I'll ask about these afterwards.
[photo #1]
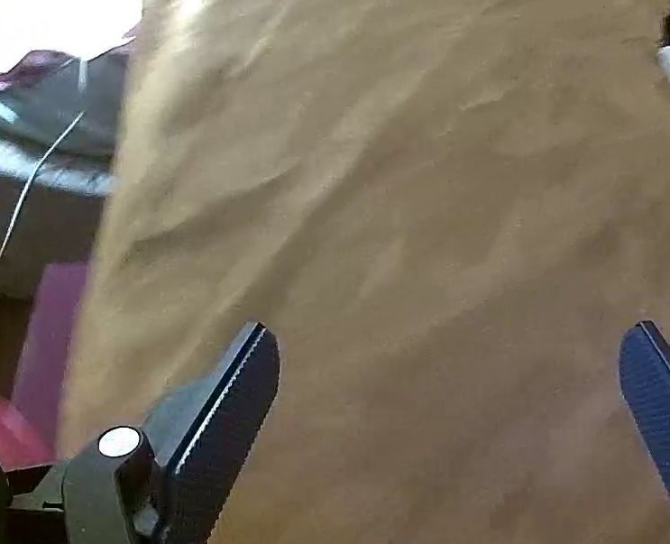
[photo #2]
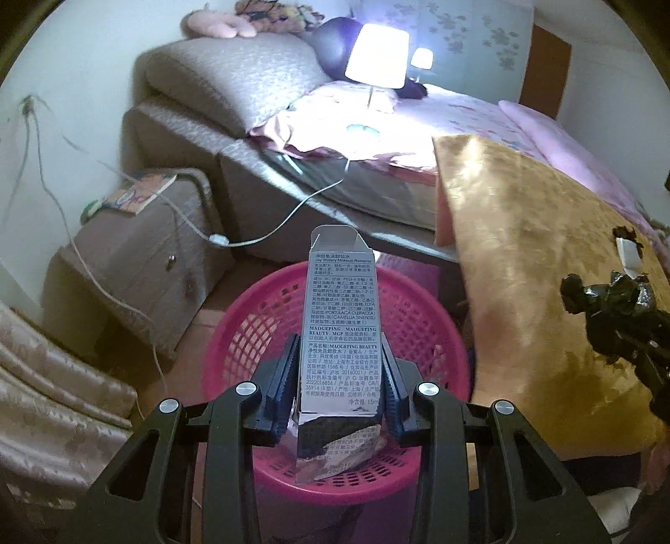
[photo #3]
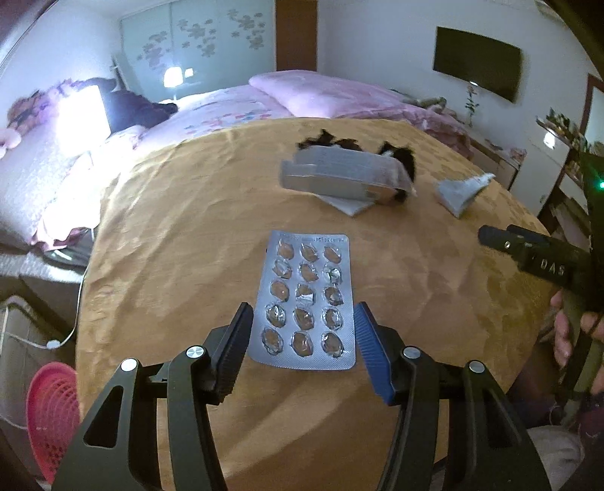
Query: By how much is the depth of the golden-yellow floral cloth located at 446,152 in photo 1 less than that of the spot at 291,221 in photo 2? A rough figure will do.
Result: 537 millimetres
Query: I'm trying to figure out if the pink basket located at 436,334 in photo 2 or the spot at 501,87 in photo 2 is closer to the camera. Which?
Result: the pink basket located at 436,334 in photo 2
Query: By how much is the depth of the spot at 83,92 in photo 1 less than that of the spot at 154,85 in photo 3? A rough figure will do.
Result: 1512 millimetres
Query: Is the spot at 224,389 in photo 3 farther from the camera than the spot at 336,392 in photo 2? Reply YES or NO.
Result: NO
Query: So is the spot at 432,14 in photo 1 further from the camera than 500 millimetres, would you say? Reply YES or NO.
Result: NO
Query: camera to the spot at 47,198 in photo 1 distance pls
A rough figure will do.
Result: 674 millimetres
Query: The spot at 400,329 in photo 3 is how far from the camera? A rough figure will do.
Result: 134 millimetres
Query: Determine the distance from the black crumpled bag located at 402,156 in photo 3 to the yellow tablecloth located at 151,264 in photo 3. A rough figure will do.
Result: 250 millimetres
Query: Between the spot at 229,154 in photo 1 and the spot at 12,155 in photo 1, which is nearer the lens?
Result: the spot at 229,154 in photo 1
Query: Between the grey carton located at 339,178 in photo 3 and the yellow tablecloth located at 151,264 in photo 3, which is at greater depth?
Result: the grey carton
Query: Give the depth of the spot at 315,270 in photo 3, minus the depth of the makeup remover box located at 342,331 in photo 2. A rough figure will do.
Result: 42 millimetres
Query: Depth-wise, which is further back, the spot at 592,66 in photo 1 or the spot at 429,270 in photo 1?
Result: the spot at 592,66 in photo 1
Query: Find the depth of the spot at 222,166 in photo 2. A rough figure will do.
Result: 656 millimetres
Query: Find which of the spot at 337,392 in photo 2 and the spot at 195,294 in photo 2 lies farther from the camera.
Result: the spot at 195,294 in photo 2
